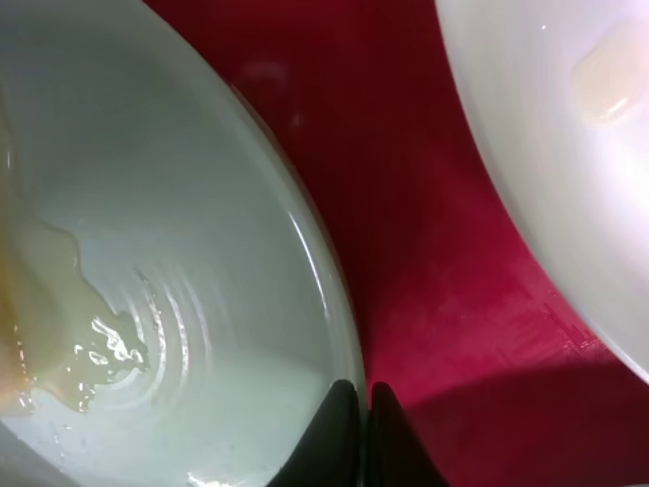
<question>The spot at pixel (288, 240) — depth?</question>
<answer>Around 3.9 inches</answer>
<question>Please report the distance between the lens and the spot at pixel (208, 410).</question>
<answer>Around 5.0 inches</answer>
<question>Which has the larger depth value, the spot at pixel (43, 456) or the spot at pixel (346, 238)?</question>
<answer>The spot at pixel (43, 456)</answer>
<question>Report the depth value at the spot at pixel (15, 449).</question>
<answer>Around 6.3 inches</answer>
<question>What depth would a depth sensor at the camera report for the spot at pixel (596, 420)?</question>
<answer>Around 3.5 inches</answer>
